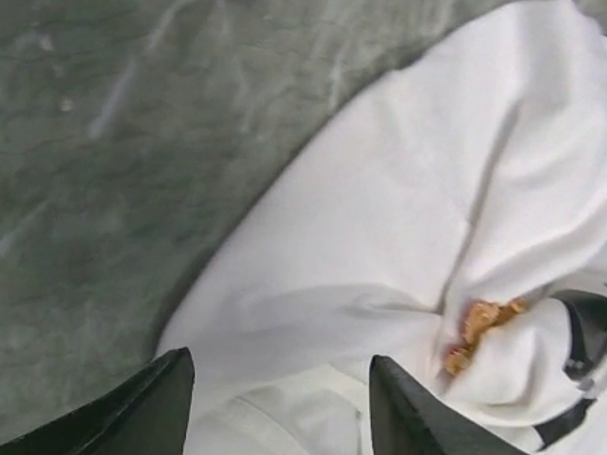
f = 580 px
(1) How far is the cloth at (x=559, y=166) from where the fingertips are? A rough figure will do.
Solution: 7 inches
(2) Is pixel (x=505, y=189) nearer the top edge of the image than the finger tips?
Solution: yes
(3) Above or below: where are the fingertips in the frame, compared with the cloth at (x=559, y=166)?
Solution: below
